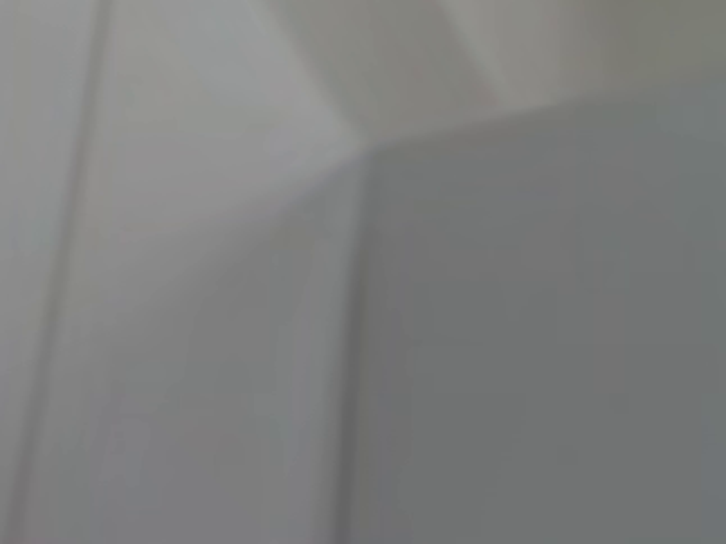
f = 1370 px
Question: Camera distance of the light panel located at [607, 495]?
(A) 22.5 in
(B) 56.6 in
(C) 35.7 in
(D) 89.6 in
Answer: C

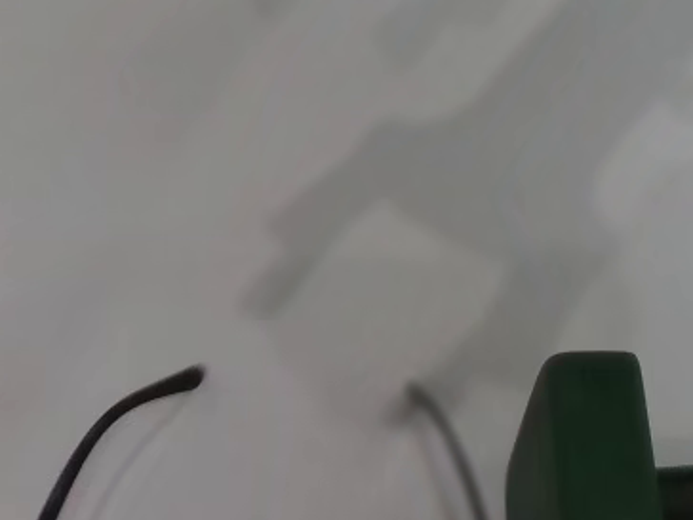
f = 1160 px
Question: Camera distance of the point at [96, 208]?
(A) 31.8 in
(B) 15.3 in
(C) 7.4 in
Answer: B

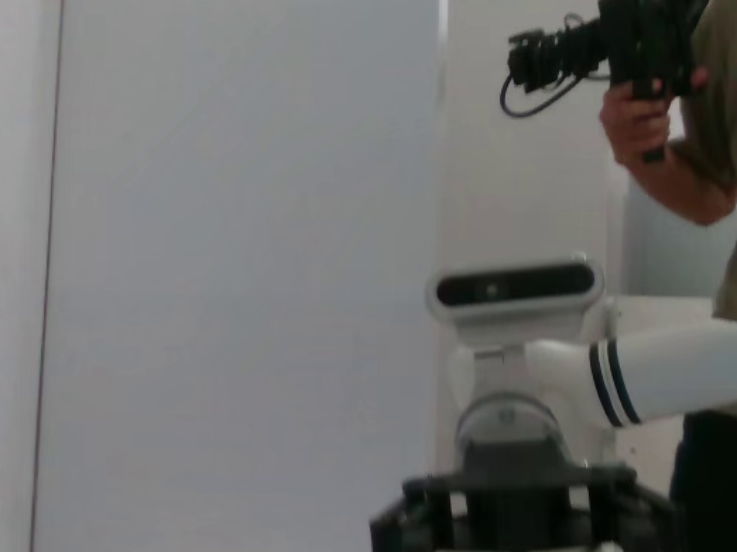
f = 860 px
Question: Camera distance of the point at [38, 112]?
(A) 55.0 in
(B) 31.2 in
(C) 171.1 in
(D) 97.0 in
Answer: B

